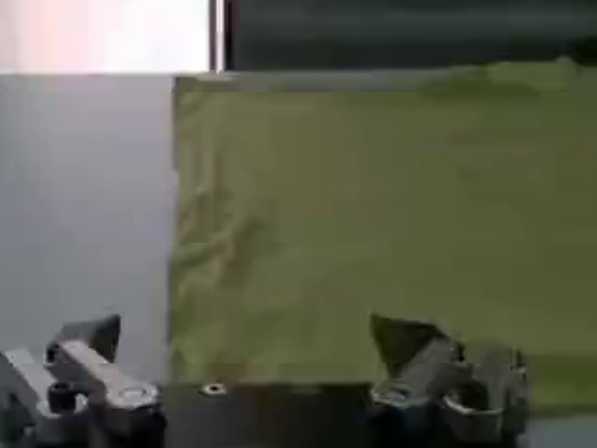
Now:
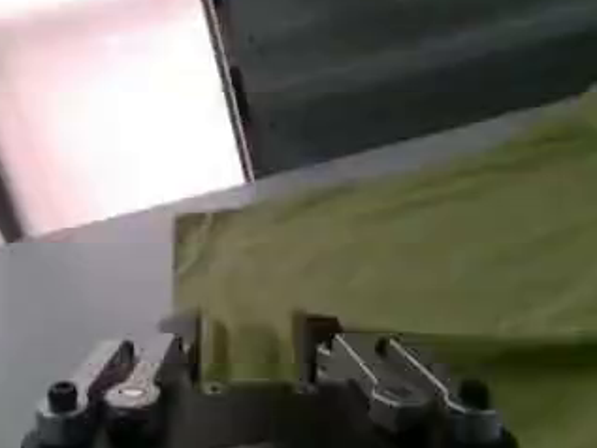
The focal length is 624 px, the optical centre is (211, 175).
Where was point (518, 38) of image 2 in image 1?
[475, 29]
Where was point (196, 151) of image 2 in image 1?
[169, 68]
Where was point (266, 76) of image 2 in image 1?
[254, 9]
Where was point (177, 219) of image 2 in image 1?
[176, 77]
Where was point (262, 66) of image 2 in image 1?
[251, 0]
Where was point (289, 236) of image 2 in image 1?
[259, 106]
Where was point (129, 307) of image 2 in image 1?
[133, 125]
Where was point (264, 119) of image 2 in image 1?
[240, 51]
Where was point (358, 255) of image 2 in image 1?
[308, 124]
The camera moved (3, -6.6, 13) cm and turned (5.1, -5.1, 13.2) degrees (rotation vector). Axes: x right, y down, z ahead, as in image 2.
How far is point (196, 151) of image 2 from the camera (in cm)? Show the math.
Match in image 1: (169, 68)
Lens distortion: small
Corrected for the turn = (169, 68) rotated by (-5.1, 5.1, -13.2) degrees = (208, 130)
Disparity in y = 130 - 151 = -21 px
Pixels from centre = 130 - 175 = -45 px
Depth = (focal length · move down - pixels from centre · move ahead) / disparity = (624 · (-6.6) - (-45) · 13) / (-21) = (-4118.4 - (-585)) / (-21) = -3533.4 / (-21) = 168.3 cm
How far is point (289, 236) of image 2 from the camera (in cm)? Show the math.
Match in image 1: (259, 106)
Lens distortion: small
Corrected for the turn = (259, 106) rotated by (-5.1, 5.1, -13.2) degrees = (304, 145)
Disparity in y = 145 - 236 = -91 px
Pixels from centre = 145 - 175 = -30 px
Depth = (focal length · move down - pixels from centre · move ahead) / disparity = (624 · (-6.6) - (-30) · 13) / (-91) = (-4118.4 - (-390)) / (-91) = -3728.4 / (-91) = 41.0 cm
